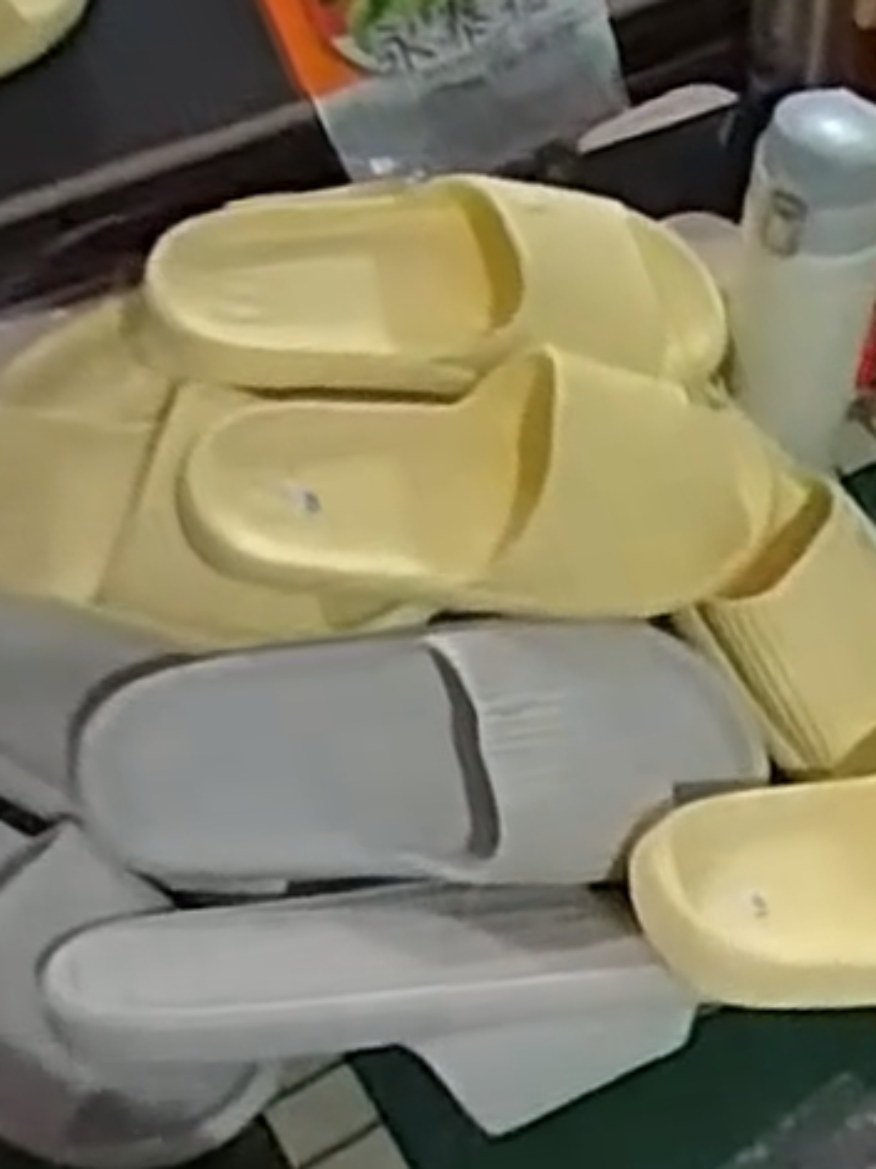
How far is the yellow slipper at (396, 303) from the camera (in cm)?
81.8
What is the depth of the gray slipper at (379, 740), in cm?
74.3
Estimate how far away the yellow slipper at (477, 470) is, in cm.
77.7
